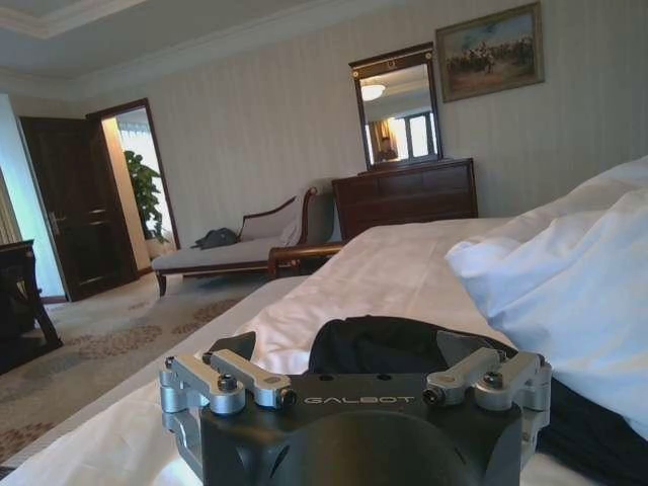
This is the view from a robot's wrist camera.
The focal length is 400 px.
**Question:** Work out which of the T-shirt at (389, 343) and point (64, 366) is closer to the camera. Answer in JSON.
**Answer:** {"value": "T-shirt at (389, 343)"}

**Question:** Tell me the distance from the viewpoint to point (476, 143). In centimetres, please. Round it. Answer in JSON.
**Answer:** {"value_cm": 331}

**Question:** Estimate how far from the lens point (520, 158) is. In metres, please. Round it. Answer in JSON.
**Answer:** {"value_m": 3.22}

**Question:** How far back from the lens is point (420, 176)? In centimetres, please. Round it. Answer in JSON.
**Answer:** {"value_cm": 309}

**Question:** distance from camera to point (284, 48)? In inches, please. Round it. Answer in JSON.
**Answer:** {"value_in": 143}

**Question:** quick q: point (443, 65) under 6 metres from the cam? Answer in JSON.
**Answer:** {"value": true}

